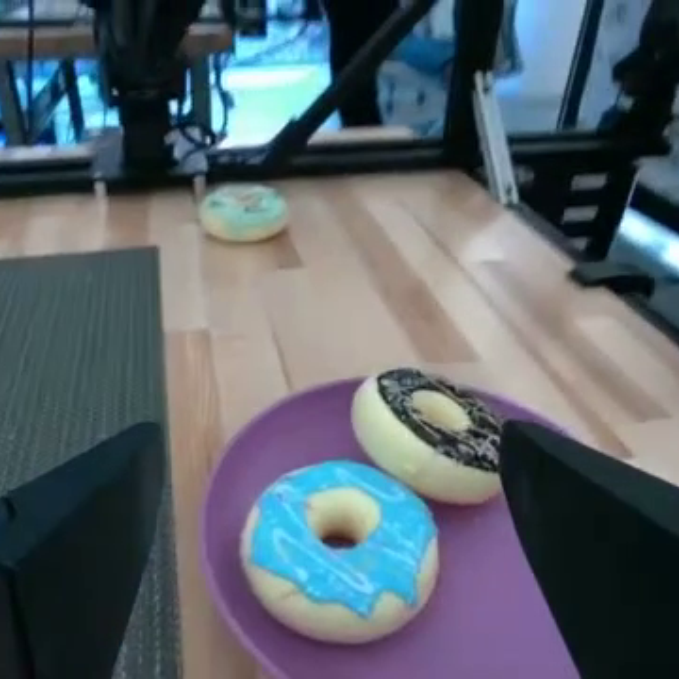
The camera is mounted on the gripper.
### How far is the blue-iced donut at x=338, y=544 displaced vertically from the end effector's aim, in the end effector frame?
11.7 cm down

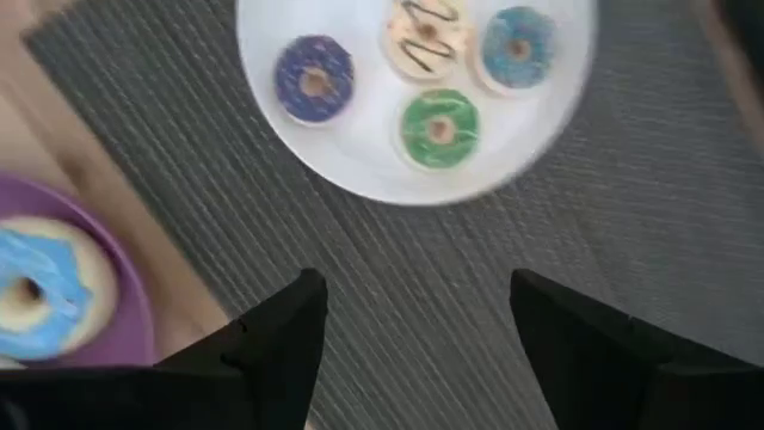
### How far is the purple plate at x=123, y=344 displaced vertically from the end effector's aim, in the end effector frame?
9.6 cm down

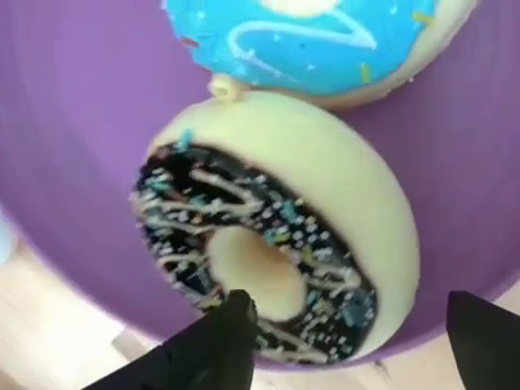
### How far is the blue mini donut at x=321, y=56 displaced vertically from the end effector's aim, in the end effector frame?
6.0 cm up

